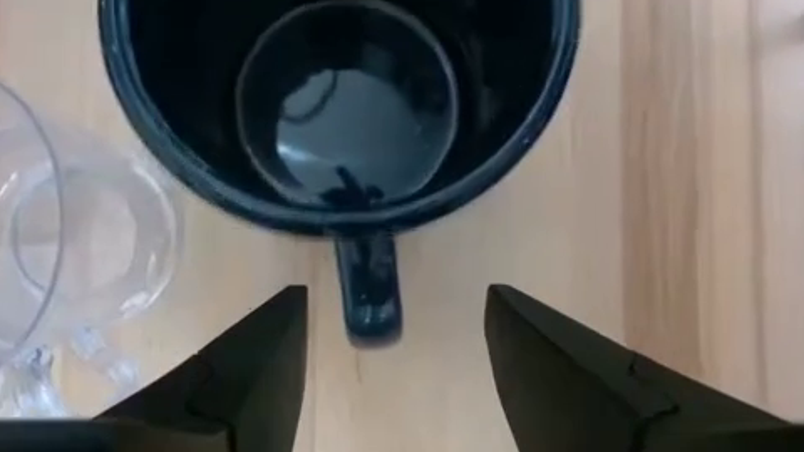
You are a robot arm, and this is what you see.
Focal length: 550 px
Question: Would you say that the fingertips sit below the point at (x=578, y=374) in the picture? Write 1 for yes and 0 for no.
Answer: 0

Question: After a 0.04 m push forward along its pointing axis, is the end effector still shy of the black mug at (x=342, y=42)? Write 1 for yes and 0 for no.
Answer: 1

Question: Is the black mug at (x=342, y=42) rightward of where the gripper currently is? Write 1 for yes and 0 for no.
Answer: 0

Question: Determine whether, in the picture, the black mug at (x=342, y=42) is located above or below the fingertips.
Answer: above

